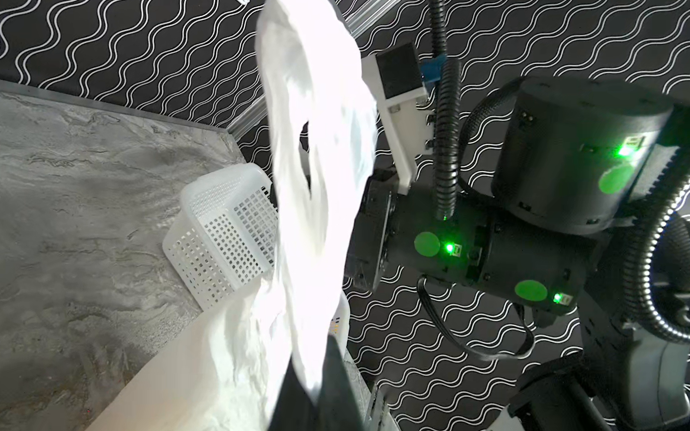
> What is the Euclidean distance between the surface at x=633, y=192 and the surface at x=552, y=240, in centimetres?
4.0 centimetres
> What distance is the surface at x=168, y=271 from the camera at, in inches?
17.2 inches
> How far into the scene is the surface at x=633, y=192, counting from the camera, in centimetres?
15.8 centimetres
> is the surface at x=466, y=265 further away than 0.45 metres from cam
no
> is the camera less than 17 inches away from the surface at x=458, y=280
yes
